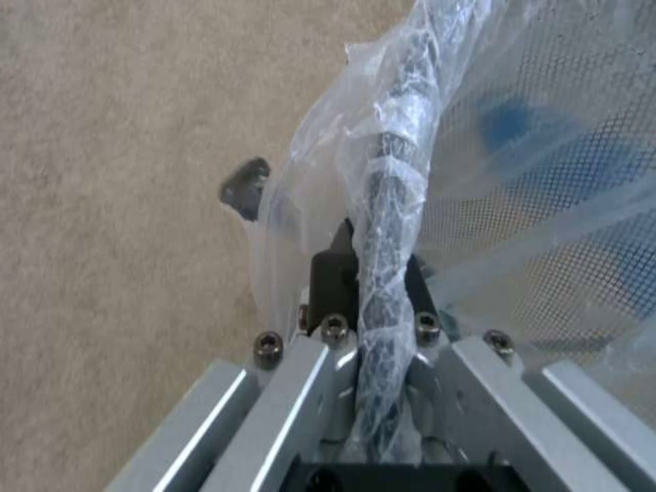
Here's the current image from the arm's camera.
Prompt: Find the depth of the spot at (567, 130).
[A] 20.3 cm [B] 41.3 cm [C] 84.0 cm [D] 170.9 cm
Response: [A]

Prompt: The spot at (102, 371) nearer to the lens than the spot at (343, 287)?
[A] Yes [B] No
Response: [B]

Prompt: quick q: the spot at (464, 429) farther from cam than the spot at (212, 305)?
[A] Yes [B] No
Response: [B]

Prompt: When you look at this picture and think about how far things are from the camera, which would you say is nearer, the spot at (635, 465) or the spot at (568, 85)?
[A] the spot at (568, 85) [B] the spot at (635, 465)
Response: [B]

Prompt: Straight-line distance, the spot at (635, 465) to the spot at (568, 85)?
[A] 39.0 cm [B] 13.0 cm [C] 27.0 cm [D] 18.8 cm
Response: [D]

